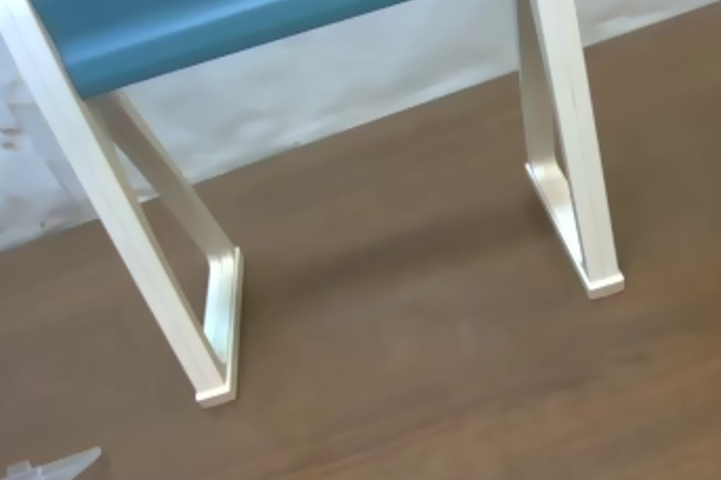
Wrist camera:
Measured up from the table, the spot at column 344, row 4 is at 21.2 centimetres.
